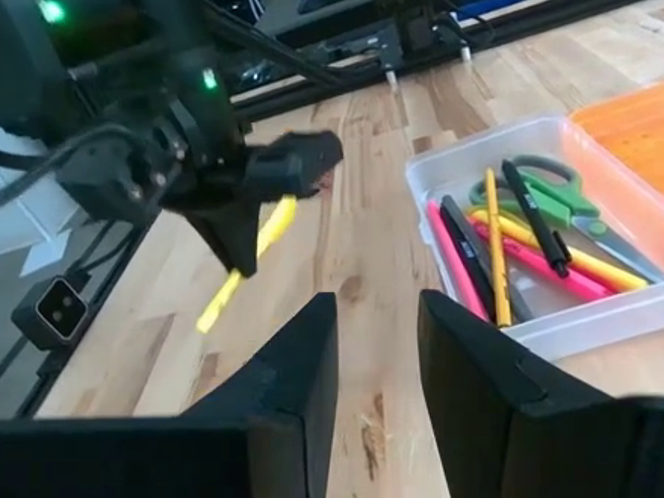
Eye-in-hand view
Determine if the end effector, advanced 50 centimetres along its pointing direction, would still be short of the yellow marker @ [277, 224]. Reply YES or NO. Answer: NO.
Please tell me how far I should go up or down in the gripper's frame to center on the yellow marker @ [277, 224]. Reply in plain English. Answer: Shift 8 centimetres down.
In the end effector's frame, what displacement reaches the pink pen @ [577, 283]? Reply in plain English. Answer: It's 13 centimetres right, 7 centimetres down and 15 centimetres forward.
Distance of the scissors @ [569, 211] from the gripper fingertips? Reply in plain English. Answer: Distance is 28 centimetres.
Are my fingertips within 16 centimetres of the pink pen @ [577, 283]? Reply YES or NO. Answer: NO.
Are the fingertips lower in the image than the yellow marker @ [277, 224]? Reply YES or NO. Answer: YES.
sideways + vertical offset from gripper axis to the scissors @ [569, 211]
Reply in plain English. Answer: You'd move 15 centimetres right and 5 centimetres down.
